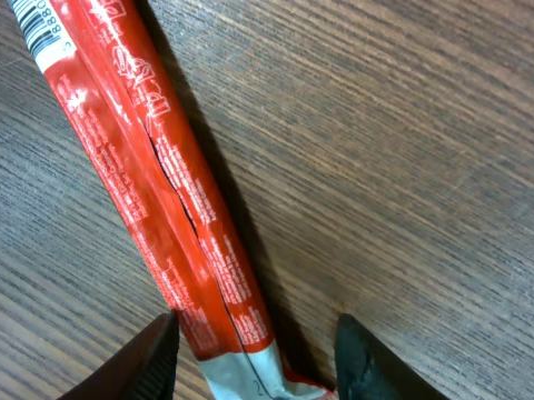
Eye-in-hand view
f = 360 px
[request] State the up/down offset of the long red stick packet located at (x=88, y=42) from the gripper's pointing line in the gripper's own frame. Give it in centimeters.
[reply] up by 7.0
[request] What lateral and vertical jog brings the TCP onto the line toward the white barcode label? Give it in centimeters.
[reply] left by 4.9 and up by 6.9
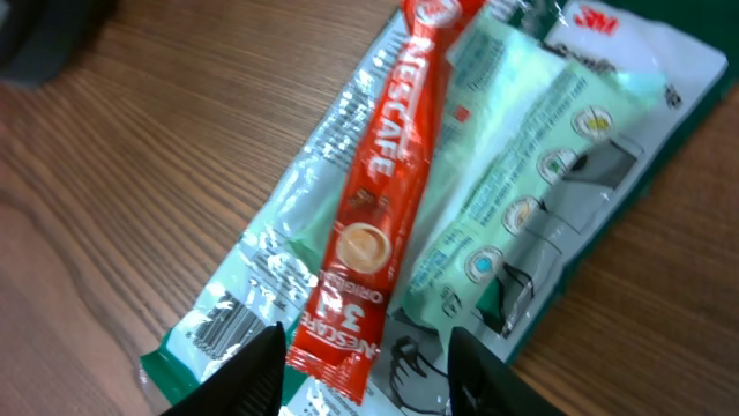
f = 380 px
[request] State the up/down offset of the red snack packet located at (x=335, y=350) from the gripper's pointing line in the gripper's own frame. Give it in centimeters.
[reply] down by 2.5
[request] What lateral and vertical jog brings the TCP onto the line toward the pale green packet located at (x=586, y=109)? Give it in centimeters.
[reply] right by 7.0 and up by 5.0
